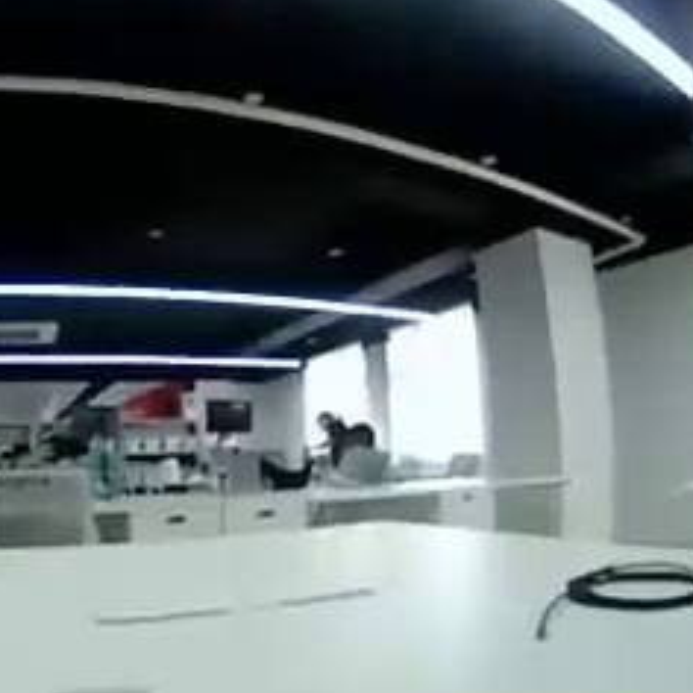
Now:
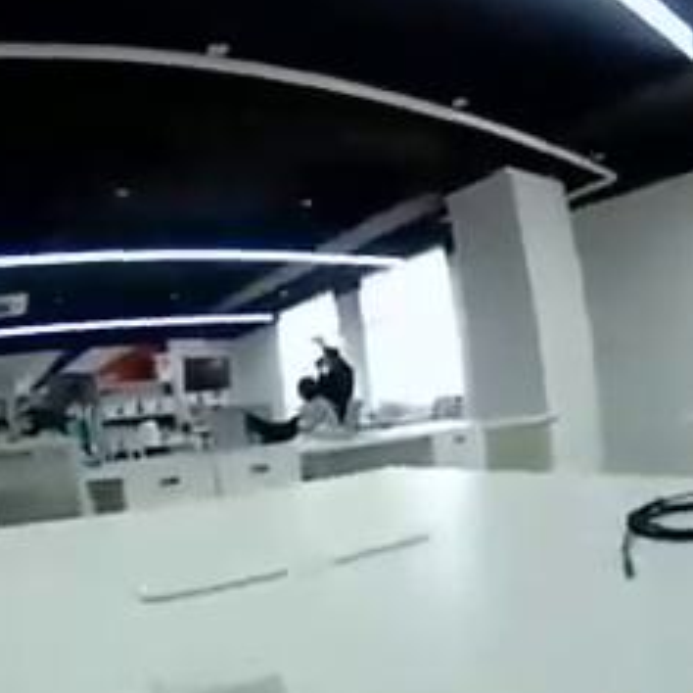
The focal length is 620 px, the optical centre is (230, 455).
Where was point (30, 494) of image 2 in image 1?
[39, 520]
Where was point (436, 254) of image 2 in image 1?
[463, 310]
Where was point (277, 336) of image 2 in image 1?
[303, 383]
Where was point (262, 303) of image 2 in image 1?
[290, 349]
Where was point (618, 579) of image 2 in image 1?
[533, 642]
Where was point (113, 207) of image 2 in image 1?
[145, 245]
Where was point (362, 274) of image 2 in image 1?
[391, 326]
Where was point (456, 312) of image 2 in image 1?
[480, 370]
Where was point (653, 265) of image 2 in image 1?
[676, 330]
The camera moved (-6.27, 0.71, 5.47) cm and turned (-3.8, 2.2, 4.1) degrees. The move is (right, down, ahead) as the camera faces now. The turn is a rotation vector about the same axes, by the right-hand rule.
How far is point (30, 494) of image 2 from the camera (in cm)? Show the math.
Match in image 1: (39, 520)
Lens distortion: too large to triangulate
Depth by eye ≈ 202.0 cm
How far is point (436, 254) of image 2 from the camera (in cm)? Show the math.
Match in image 1: (463, 310)
Lens distortion: too large to triangulate
Depth by eye ≈ 542.0 cm
